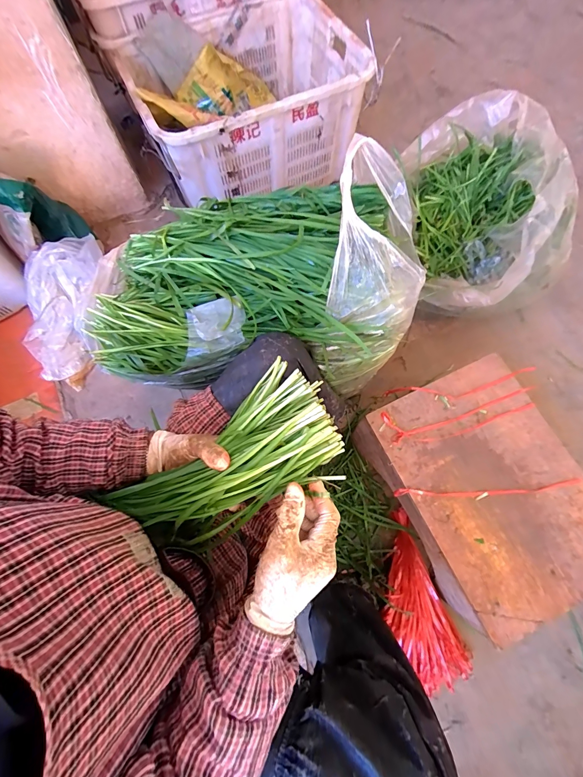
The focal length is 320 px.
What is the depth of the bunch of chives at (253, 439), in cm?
40.8
